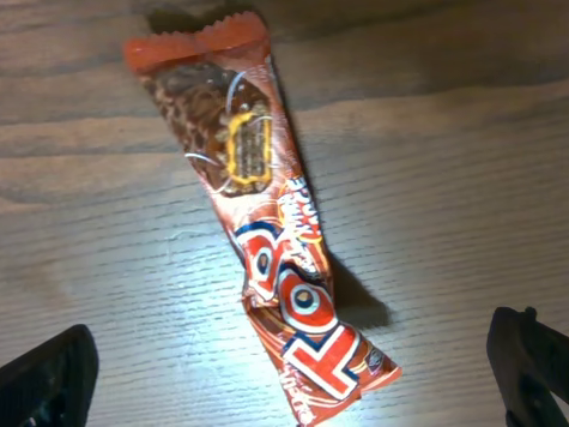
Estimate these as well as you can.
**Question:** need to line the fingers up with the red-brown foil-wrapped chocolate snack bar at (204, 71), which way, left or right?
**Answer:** left

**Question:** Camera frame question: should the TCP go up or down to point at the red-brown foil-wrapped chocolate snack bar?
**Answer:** up

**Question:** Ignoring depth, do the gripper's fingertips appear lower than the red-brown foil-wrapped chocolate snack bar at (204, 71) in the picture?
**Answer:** yes

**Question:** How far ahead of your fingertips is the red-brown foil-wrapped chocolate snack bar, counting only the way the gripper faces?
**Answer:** about 7.3 centimetres

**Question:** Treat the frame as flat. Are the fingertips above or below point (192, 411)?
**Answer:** above

